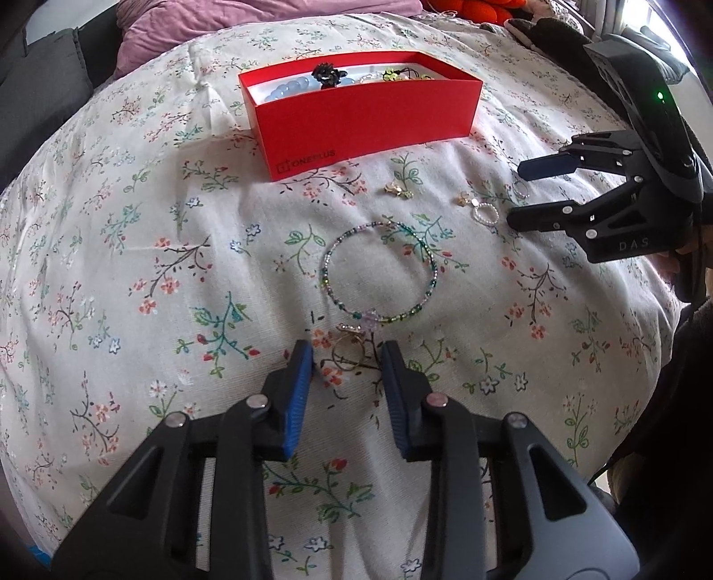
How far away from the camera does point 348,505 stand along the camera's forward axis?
0.277 ft

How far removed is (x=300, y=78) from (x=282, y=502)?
0.270 m

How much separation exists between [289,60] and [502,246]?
1.156 ft

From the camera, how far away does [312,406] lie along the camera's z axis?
4.23 inches

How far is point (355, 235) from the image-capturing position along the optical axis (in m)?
0.153

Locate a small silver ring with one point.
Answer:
(520,190)

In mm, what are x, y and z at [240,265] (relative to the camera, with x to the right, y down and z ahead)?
(-56, -9, 140)

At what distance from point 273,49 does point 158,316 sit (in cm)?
39.0

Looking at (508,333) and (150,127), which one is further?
(150,127)

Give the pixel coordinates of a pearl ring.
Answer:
[485, 214]

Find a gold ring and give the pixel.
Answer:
(350, 352)

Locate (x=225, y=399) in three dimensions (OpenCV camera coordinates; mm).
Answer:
(-54, 53, 106)

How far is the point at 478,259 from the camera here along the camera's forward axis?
14.5cm

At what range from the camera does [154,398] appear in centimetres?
10.0

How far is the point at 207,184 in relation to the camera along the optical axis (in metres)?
0.164

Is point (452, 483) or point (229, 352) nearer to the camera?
point (452, 483)

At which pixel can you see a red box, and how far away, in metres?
(369, 130), 0.167 metres

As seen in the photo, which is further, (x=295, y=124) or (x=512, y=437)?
(x=295, y=124)

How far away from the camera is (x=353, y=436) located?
101 mm

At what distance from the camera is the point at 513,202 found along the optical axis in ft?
0.550

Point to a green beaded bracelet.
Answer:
[379, 267]

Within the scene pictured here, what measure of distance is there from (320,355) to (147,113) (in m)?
0.371
